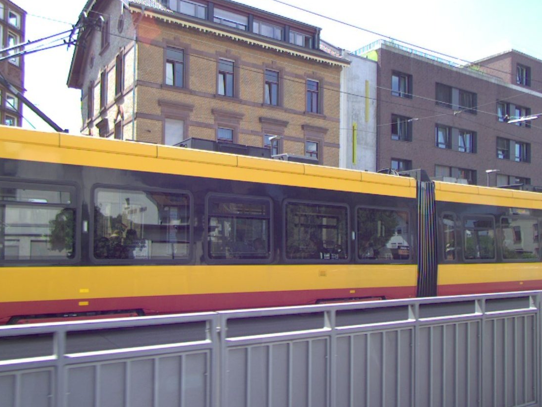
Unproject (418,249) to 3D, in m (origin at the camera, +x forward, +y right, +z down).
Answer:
(12.43, 3.70, 1.12)

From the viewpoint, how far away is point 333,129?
31071 mm

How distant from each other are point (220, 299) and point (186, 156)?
8.78 feet

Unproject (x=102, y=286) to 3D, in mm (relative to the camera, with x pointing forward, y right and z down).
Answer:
(7873, -2818, 1324)

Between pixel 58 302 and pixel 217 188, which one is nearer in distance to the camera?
pixel 58 302

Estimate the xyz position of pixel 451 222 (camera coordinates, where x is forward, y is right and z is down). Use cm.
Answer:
(1338, 485, 50)

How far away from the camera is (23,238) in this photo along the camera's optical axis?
788 centimetres

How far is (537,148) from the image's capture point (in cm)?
4445

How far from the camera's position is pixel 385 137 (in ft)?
110

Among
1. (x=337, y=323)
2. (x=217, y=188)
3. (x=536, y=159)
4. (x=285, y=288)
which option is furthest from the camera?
(x=536, y=159)

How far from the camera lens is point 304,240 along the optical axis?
1118 centimetres

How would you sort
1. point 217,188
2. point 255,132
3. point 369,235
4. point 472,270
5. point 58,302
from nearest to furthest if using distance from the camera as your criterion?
point 58,302 < point 217,188 < point 369,235 < point 472,270 < point 255,132

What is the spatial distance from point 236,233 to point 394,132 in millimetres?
27147

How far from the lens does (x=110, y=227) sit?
10.4 m

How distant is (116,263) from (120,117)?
18930 mm

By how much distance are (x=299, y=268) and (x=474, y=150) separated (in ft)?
109

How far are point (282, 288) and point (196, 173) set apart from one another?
115 inches

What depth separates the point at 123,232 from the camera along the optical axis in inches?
404

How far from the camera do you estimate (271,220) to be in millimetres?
9950

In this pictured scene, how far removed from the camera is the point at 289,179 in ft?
33.8

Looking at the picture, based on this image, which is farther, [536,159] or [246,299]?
[536,159]

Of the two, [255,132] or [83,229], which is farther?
[255,132]

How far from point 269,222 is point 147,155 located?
2.85 metres
